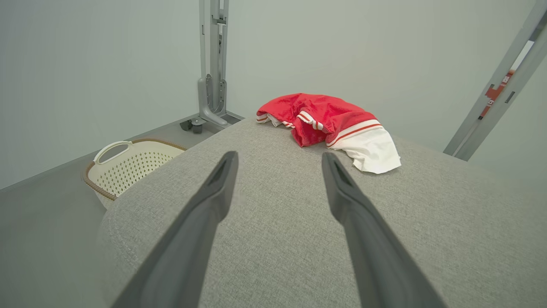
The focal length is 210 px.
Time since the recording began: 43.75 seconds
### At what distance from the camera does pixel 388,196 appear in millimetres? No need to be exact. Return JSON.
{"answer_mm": 289}

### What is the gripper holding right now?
Nothing, it is empty.

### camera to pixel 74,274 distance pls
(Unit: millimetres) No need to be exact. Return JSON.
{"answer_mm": 461}

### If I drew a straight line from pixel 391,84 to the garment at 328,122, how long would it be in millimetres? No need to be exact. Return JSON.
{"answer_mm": 506}

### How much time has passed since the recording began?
43.75 seconds have passed since the recording began.

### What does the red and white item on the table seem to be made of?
It seems to be made of fabric.

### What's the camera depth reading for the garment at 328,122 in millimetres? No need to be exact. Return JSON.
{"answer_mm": 352}

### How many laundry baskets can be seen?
There is one basket in view.

